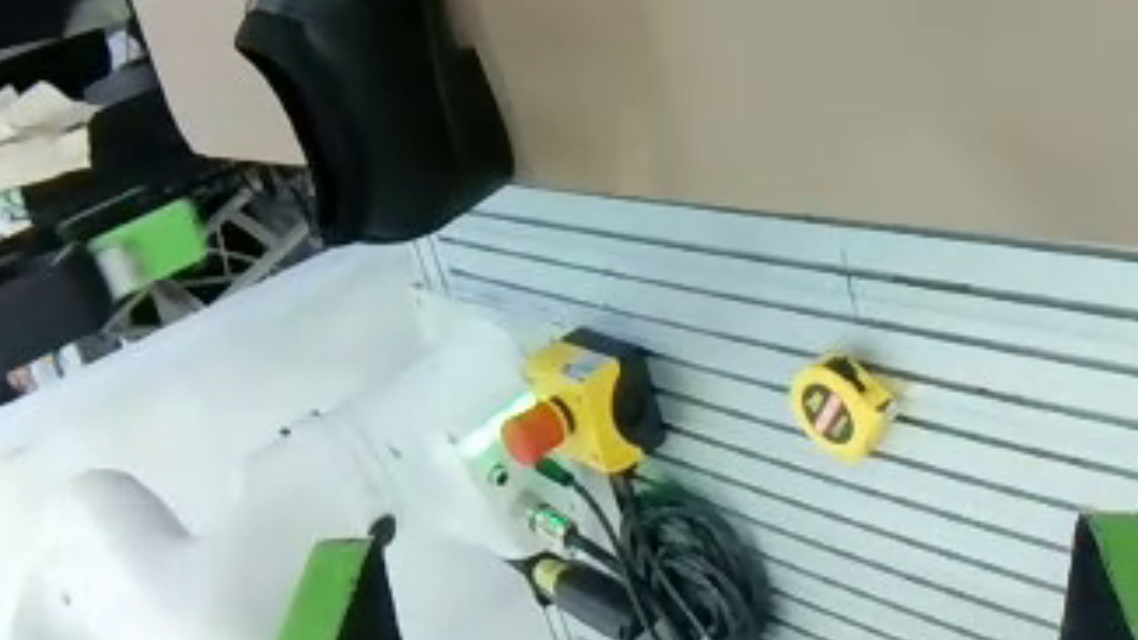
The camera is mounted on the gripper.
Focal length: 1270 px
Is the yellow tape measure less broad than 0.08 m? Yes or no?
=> Yes
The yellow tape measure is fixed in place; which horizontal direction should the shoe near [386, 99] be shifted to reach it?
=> Right
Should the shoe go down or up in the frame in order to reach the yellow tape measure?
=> Down
